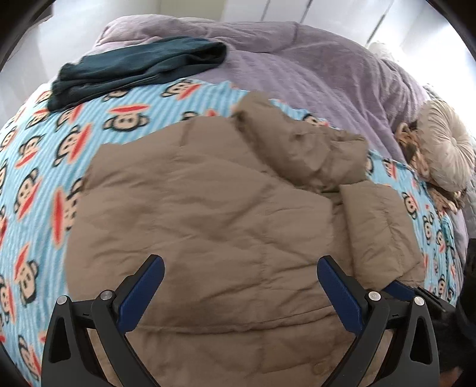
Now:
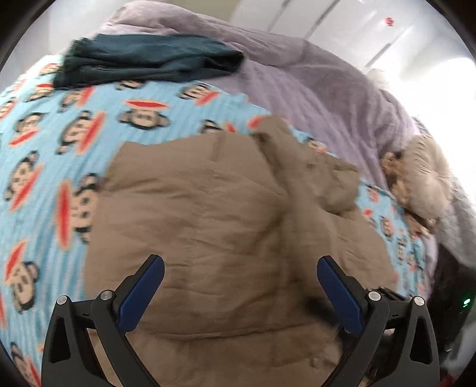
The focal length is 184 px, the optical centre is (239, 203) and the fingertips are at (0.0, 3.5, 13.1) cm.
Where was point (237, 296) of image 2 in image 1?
[205, 287]
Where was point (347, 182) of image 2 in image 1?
[352, 153]
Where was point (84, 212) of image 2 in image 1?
[73, 213]
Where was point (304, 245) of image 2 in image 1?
[290, 226]
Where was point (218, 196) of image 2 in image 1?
[178, 179]
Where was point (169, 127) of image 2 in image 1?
[149, 125]
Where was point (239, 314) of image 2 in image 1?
[213, 309]
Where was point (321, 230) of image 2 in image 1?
[314, 207]
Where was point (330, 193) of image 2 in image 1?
[330, 165]
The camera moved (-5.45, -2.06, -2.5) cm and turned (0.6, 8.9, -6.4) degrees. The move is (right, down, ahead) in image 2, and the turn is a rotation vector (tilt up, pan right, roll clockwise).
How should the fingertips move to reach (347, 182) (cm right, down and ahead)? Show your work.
Same point in image 1: (352, 153)
Lens distortion: significant, but it mostly cancels in the depth
With the camera's turn undone = (352, 153) rotated by (-0.6, -8.9, 6.4) degrees = (320, 169)
Parallax in x = 320 - 347 = -27 px
Pixels from centre = 320 - 239 = 81 px
Depth = (focal length * move right - pixels from centre * move ahead) / parallax = (184 * (-5.45) - 81 * (-2.5)) / (-27) = (-1002.8 - (-202.5)) / (-27) = -800.3 / (-27) = 29.6 cm
Right of the camera ≈ 19.9 cm
Down from the camera ≈ -3.9 cm
From the fingertips = (right, down, depth) - fingertips = (19.9, -3.9, 29.6) - (0.0, 3.5, 13.1) = (19.9, -7.4, 16.5) cm
Would the fingertips close on that exact spot? no
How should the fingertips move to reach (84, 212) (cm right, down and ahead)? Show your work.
Same point in image 1: (73, 213)
Lens distortion: too large to triangulate
Estimated depth ≈ 14.6 cm
Right of the camera ≈ -16.8 cm
Down from the camera ≈ 1.0 cm
From the fingertips = (right, down, depth) - fingertips = (-16.8, 1.0, 14.6) - (0.0, 3.5, 13.1) = (-16.8, -2.5, 1.5) cm
Would the fingertips close on that exact spot? no
